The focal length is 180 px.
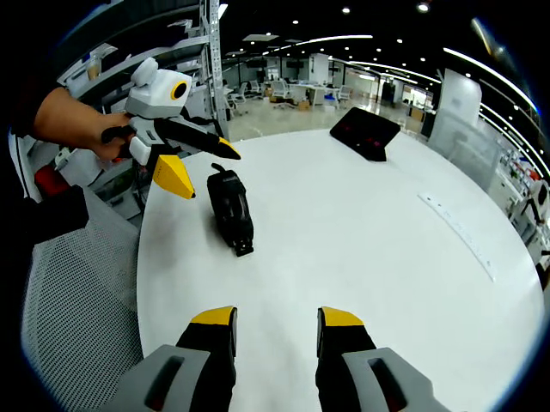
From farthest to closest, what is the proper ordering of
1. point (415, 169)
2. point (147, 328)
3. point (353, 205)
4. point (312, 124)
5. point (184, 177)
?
point (312, 124)
point (415, 169)
point (353, 205)
point (147, 328)
point (184, 177)

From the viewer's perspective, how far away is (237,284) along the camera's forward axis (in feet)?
0.68

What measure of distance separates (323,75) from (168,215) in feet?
19.66

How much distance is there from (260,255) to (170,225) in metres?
0.18

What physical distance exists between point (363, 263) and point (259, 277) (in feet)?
0.46

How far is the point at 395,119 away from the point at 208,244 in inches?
190.70

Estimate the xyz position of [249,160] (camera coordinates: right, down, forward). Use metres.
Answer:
(-0.068, -0.143, 0.426)

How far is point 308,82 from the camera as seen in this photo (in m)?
4.00

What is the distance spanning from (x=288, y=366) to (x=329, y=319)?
109mm

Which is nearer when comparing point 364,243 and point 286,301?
point 286,301

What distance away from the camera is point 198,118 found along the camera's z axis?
88.1 cm

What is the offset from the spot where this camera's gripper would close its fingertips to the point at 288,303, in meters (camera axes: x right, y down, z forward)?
(0.008, 0.034, 0.064)

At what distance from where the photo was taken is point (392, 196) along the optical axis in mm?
320

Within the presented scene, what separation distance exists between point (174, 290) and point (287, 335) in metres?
0.15

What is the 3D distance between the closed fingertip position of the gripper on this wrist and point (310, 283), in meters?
0.09

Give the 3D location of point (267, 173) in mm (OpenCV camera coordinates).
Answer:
(-20, -94, 376)

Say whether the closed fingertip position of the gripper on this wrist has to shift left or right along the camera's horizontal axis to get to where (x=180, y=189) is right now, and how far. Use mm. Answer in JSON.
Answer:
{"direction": "left", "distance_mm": 82}

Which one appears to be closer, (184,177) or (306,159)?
(184,177)

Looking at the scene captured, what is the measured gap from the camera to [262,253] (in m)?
0.24

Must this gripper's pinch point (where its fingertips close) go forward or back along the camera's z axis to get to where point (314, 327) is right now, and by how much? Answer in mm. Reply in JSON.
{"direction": "forward", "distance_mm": 42}

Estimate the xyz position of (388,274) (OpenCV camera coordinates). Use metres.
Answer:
(0.149, 0.076, 0.205)

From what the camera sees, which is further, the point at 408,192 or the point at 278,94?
the point at 278,94

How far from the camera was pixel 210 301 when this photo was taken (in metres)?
0.19

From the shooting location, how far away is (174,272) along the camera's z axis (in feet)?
0.71

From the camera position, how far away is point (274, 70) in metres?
4.30

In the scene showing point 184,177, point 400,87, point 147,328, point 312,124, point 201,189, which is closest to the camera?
point 184,177

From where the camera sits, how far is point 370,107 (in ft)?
12.49
